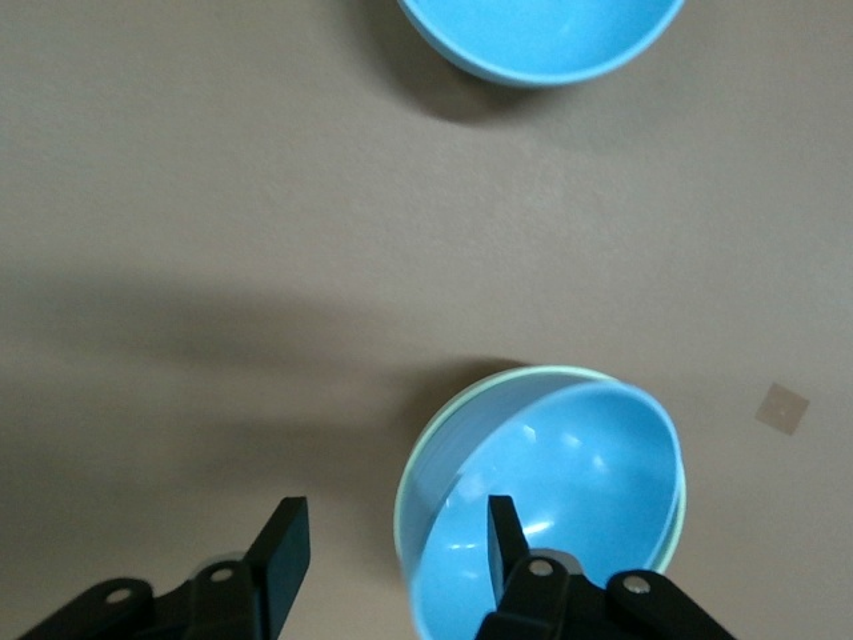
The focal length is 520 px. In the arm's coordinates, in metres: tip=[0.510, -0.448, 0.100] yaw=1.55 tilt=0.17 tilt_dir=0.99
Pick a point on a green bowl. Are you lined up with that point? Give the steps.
Green bowl: pixel (424, 470)
Spot straight below the gripper: (381, 410)
Offset right in the image: about 0.013 m
Offset up in the image: about -0.003 m
Image right, in the arm's axes = (cos(yaw), sin(yaw)) = (cos(1.55), sin(1.55)) = (0.021, 1.000)
Image up, in the arm's axes = (-sin(yaw), cos(yaw)) = (-1.000, 0.021)
Move = offset right * image right + offset up * image up = 0.013 * (0.021, 1.000) + (-0.003) * (-1.000, 0.021) = (0.003, 0.013) m
New position = tip + move = (0.510, -0.448) + (0.003, 0.013) = (0.513, -0.435) m
Length of the move = sqrt(0.003^2 + 0.013^2) = 0.013 m
Lined up (within 0.02 m)? 0.013 < 0.02, so yes
